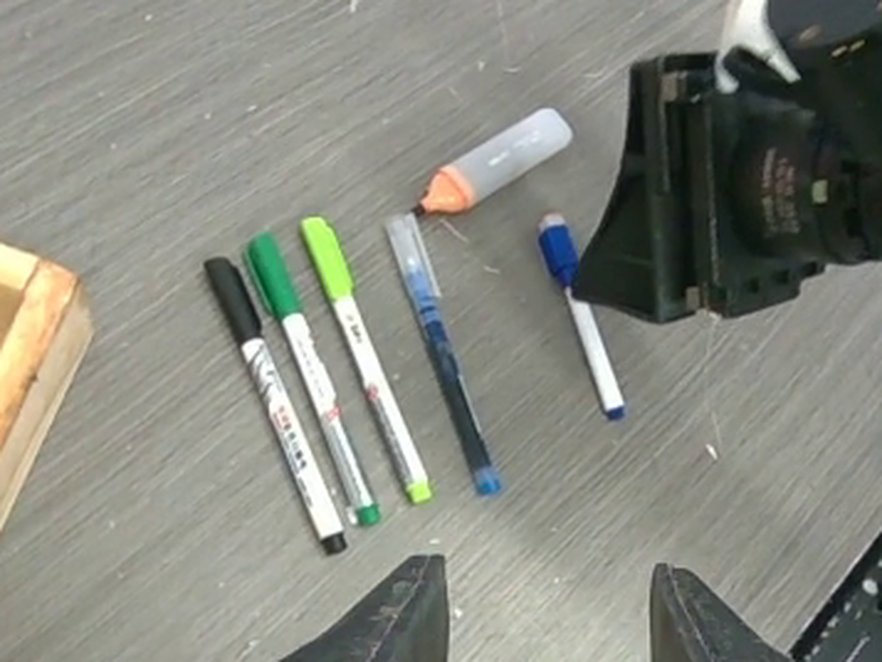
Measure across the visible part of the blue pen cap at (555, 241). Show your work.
Real size ≈ 3.8 cm
Edge pixels: (547, 216), (571, 286)
Apparent size = √((571 - 547)² + (286 - 216)²) = 74 px
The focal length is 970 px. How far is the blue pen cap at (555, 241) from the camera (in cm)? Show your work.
Distance = focal length × real size / apparent size = 970 × 3.8 / 74 = 49.8 cm
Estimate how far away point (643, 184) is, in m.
0.386
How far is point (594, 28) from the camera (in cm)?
55.4
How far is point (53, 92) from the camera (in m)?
0.431
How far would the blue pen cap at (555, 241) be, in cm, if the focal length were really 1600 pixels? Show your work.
Distance = focal length × real size / apparent size = 1600 × 3.8 / 74 = 82.2 cm
